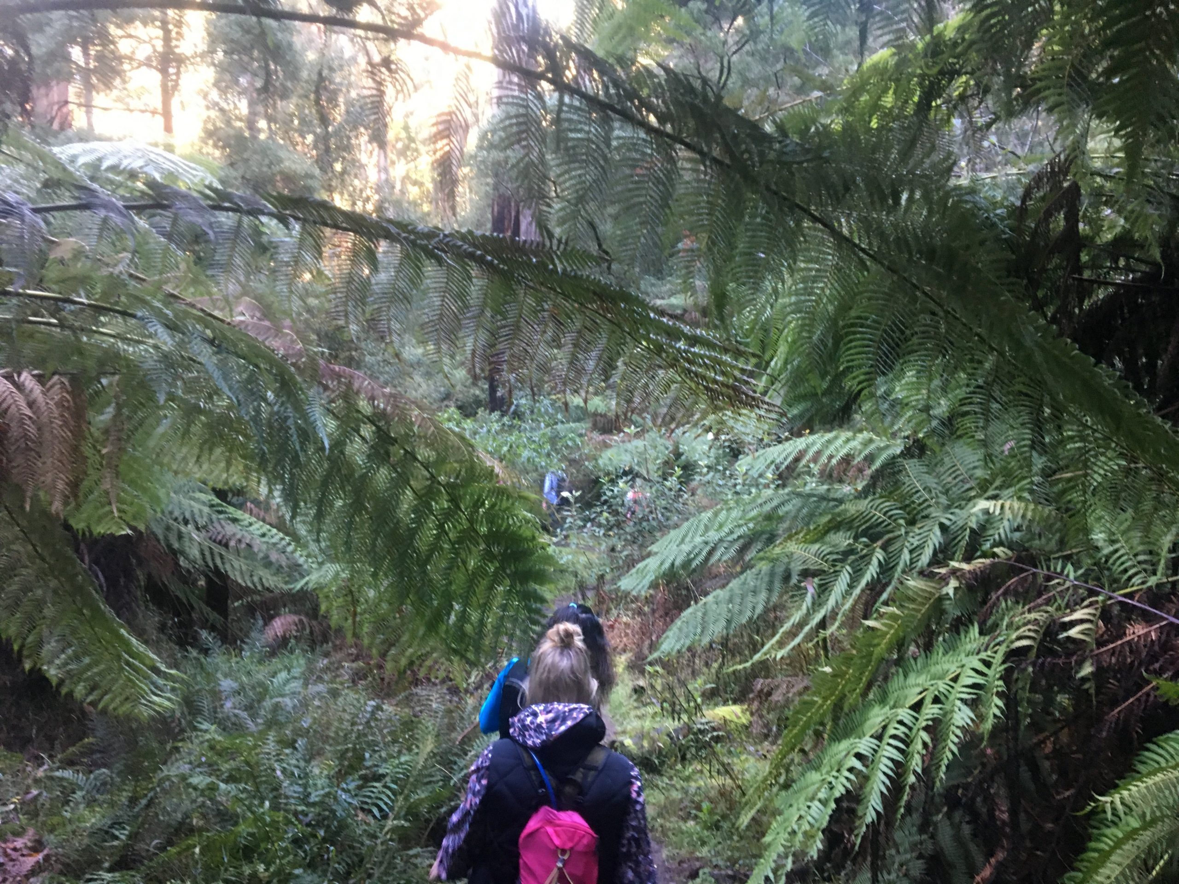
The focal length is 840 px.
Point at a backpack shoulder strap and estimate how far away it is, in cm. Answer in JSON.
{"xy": [582, 778], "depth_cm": 238.3}
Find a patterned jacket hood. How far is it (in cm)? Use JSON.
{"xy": [557, 724], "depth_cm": 237.6}
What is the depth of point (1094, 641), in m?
1.845
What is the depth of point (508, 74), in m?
1.141
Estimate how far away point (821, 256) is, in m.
1.155
